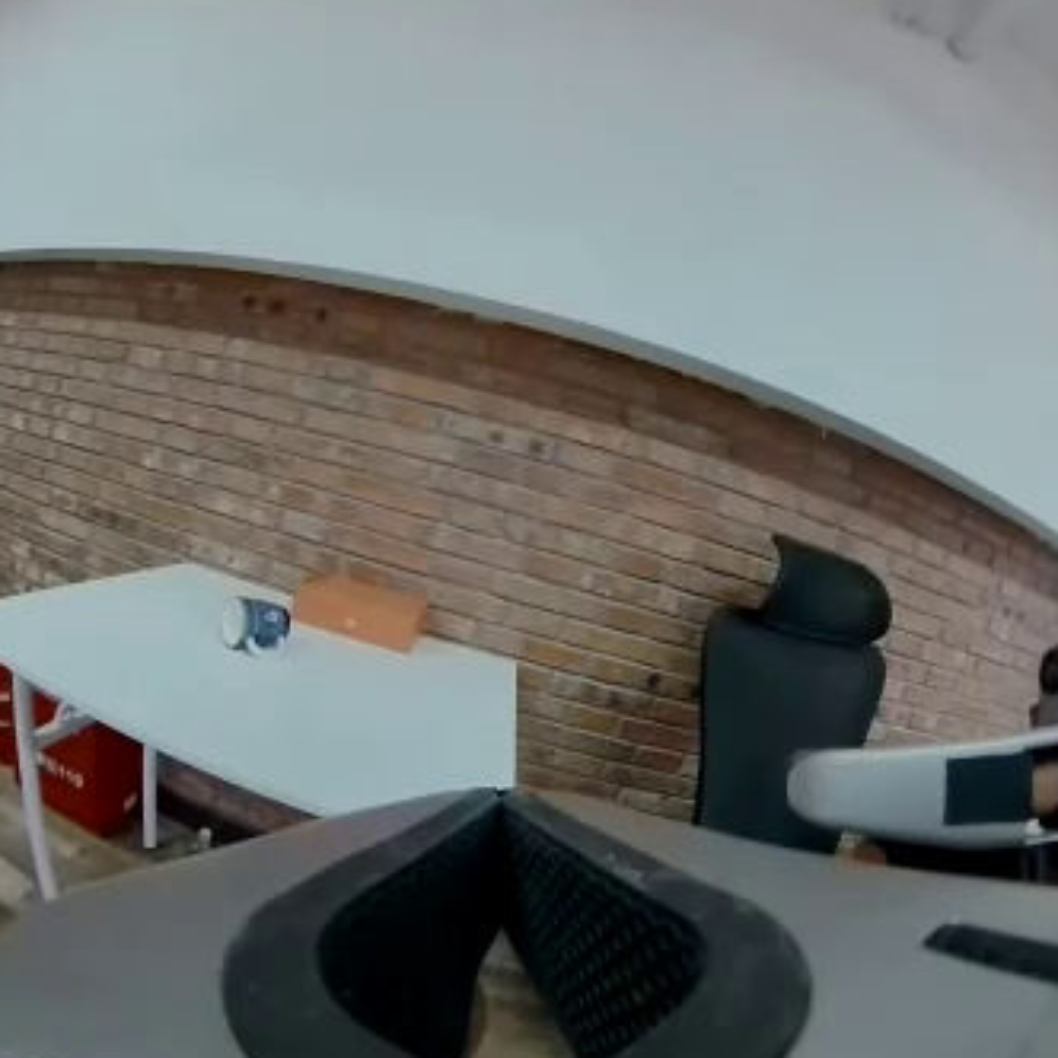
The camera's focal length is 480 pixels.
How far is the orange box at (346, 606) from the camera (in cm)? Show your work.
Actual span ≈ 23.6 cm
Edge pixels: (299, 593), (418, 627)
Span in pixels = sqrt((418 - 299)^2 + (627 - 593)^2) = 124 px
Distance from the camera = focal length * actual span / span in pixels = 480 * 23.6 / 124 = 91.4 cm
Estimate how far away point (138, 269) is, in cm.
95.6
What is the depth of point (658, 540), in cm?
95.5
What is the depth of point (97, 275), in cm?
96.3
